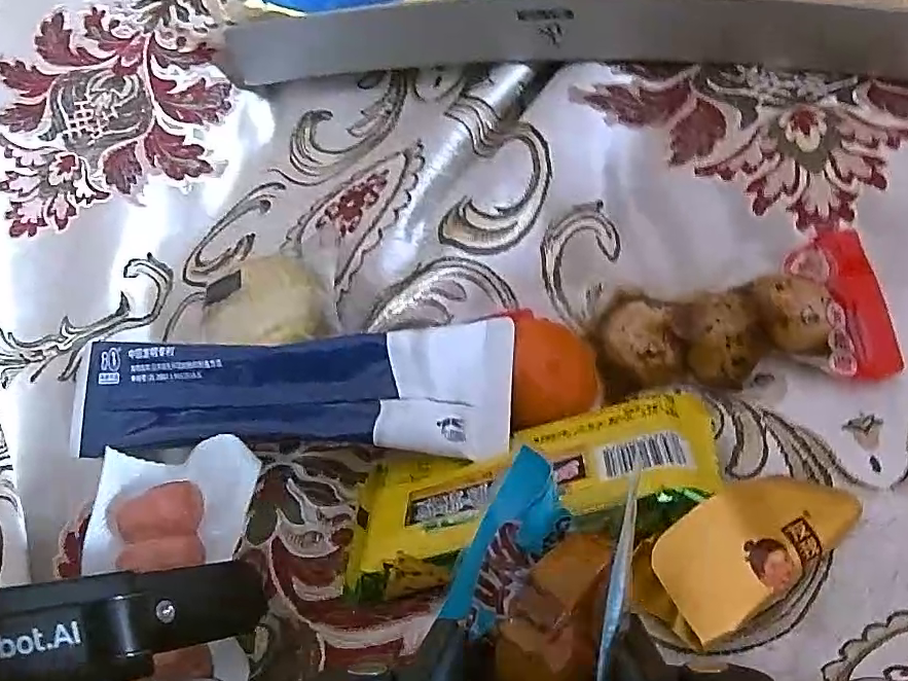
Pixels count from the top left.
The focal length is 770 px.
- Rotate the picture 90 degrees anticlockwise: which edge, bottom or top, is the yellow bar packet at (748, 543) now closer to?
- Top
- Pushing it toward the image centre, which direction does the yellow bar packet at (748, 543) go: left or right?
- Left
